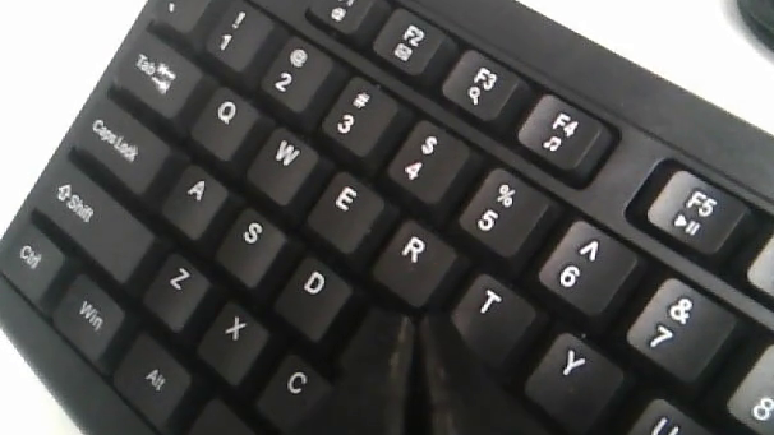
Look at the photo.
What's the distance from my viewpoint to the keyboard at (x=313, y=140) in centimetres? approximately 14 centimetres
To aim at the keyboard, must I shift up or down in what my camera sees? up
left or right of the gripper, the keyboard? left
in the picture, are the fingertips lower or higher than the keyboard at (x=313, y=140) lower
